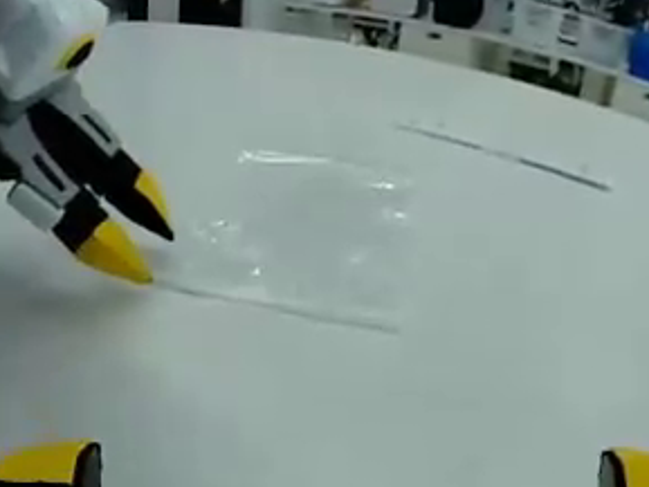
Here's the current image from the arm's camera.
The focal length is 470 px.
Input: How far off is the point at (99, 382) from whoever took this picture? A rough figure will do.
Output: From where the picture was taken, the point at (99, 382) is about 22 cm away.
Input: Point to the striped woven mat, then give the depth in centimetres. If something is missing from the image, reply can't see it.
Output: can't see it
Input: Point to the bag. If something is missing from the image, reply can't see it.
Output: (302, 236)
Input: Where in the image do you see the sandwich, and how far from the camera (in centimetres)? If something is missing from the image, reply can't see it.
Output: can't see it
